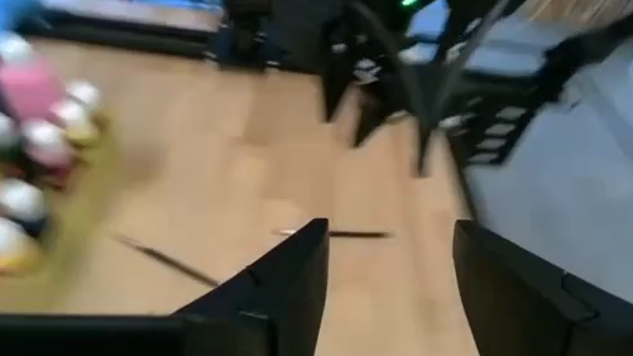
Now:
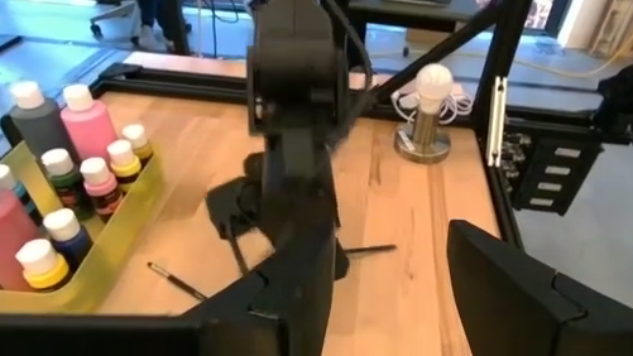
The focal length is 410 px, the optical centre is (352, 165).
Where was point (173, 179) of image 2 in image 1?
[129, 143]
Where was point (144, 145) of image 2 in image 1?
[98, 106]
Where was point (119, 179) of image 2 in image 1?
[74, 146]
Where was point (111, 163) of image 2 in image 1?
[61, 127]
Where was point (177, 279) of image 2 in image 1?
[155, 252]
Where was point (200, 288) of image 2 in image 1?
[182, 258]
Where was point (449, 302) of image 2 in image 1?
[421, 257]
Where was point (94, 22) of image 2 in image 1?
out of view
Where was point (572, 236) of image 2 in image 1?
[496, 184]
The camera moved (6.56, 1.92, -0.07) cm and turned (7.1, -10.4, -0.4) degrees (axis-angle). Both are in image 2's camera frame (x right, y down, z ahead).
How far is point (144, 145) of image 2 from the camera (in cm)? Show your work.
In image 1: (98, 106)
Lens distortion: small
Without the rotation = (98, 106) rotated by (-7.1, 10.4, 0.4) degrees = (194, 159)
Disparity in x = 194 - 144 = 50 px
Pixels from centre = 194 - 352 = -158 px
Depth = (focal length · move right - pixels from centre · move ahead) / disparity = (410 · 6.56 - (-158) · (-0.07)) / 50 = (2689.6 - 11.06) / 50 = 2678.54 / 50 = 53.6 cm
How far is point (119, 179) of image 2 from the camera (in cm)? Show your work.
In image 1: (74, 146)
Lens distortion: small
Without the rotation = (74, 146) rotated by (-7.1, 10.4, 0.4) degrees = (171, 195)
Disparity in x = 171 - 119 = 52 px
Pixels from centre = 171 - 352 = -181 px
Depth = (focal length · move right - pixels from centre · move ahead) / disparity = (410 · 6.56 - (-181) · (-0.07)) / 52 = (2689.6 - 12.67) / 52 = 2676.93 / 52 = 51.5 cm
